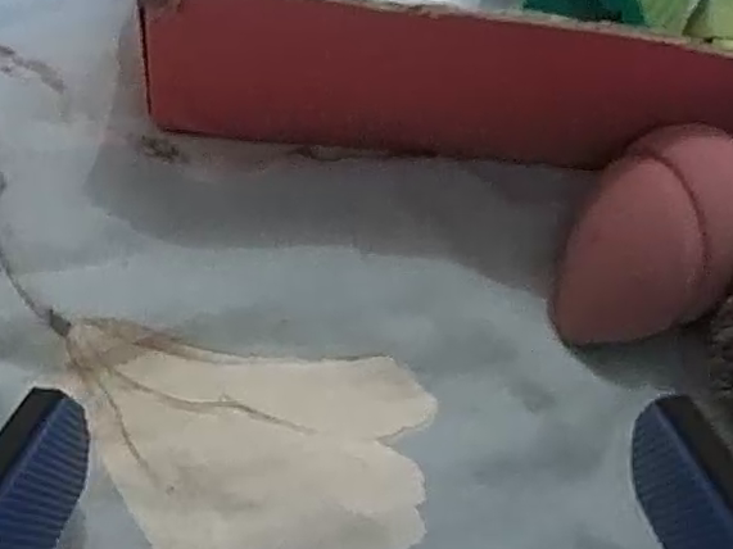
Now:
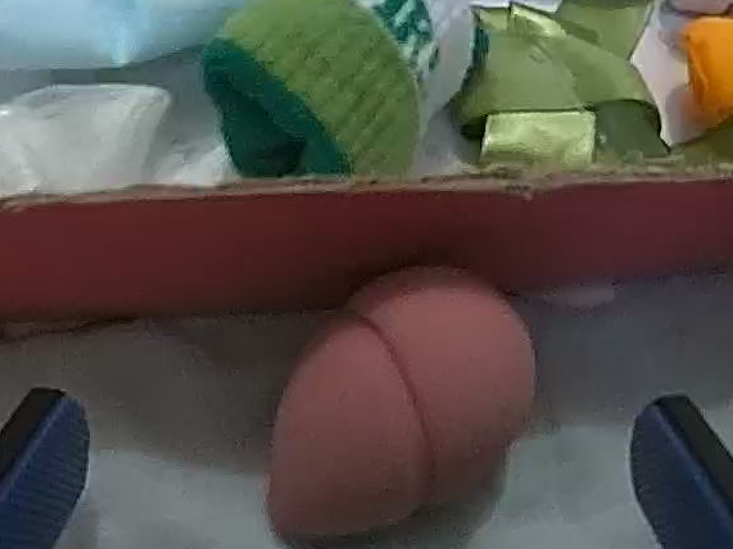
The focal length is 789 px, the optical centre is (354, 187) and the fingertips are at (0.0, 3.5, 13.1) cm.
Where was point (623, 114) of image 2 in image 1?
out of view
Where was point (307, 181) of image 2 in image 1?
[654, 34]
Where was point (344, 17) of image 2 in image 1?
out of view
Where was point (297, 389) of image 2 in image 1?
[596, 210]
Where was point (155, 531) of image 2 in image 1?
[468, 328]
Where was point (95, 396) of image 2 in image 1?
[411, 212]
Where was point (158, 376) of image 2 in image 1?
[464, 200]
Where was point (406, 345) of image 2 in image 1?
[694, 176]
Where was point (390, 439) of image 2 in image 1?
[682, 249]
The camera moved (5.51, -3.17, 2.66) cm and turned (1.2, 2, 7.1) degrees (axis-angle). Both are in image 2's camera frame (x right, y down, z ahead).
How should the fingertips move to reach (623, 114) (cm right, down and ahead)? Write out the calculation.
Same point in image 1: out of view, so can't triangulate
Estimated depth ≈ 17.1 cm
Right of the camera ≈ 6.1 cm
Down from the camera ≈ -1.6 cm
Offset = (right, down, depth) − fingertips = (6.1, -1.6, 17.1) − (0.0, 3.5, 13.1) = (6.1, -5.1, 4.0) cm
Would closing now pinch that exact spot? no
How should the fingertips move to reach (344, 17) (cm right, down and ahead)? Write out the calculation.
Same point in image 1: out of view, so can't triangulate
Estimated depth ≈ 13.7 cm
Right of the camera = (x − centre x) × depth / focal length = (344 − 354) × 13.7 / 789 = -0.2 cm
Down from the camera = (y − centre y) × depth / focal length = (17 − 187) × 13.7 / 789 = -3.0 cm
Offset = (right, down, depth) − fingertips = (-0.2, -3.0, 13.7) − (0.0, 3.5, 13.1) = (-0.2, -6.5, 0.6) cm
Would closing now pinch that exact spot? no
